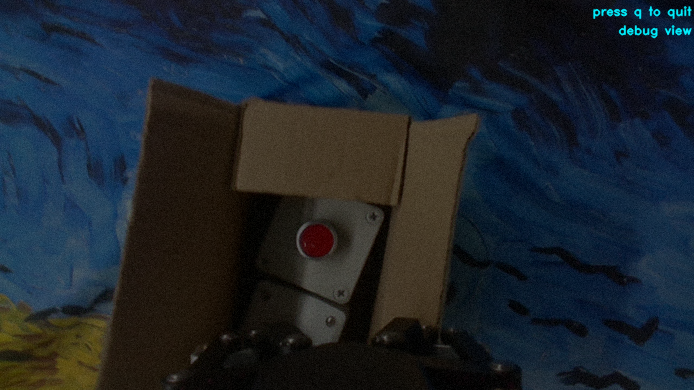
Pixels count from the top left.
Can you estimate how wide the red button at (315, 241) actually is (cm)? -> 2.8 cm
